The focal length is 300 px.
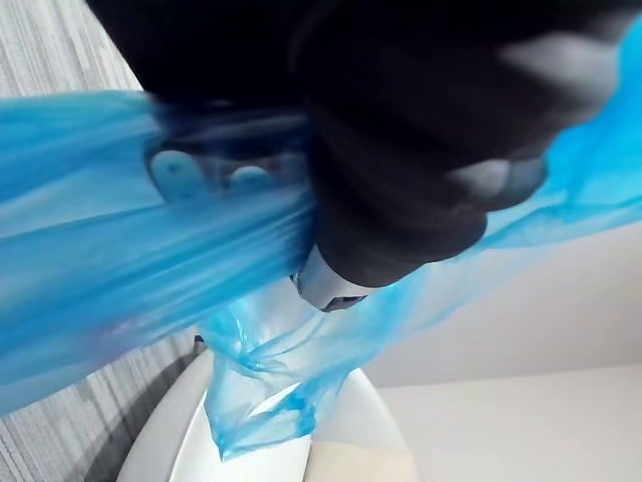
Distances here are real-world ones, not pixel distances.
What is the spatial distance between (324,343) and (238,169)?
14.0 cm

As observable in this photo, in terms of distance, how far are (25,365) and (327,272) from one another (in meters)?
0.088

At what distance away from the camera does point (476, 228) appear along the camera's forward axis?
0.065 m

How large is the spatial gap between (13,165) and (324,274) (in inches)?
3.18

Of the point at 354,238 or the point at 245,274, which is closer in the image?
the point at 354,238

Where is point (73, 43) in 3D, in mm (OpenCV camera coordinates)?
(-682, -559, 800)

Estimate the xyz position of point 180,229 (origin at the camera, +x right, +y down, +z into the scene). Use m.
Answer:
(-0.042, -0.006, 0.086)

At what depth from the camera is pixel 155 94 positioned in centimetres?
7.1

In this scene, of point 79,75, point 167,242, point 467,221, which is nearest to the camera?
point 467,221

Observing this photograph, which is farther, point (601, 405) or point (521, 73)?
point (601, 405)

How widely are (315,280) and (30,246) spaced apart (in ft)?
0.246

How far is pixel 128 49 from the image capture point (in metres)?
0.064

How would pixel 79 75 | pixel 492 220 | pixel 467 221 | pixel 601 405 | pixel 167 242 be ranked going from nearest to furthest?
pixel 467 221
pixel 167 242
pixel 492 220
pixel 79 75
pixel 601 405

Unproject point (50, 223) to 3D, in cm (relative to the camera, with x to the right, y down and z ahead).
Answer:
(-6.7, -0.7, 7.3)

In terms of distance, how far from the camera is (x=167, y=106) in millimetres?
71

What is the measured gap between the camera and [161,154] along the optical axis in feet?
0.244

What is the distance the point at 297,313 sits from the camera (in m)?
0.131

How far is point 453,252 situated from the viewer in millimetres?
72

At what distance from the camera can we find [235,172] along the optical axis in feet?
0.271

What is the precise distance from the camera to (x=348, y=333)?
18.8 cm

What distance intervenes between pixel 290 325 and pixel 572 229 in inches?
4.76

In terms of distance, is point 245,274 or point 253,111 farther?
point 245,274

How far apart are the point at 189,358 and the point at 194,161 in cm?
109.4
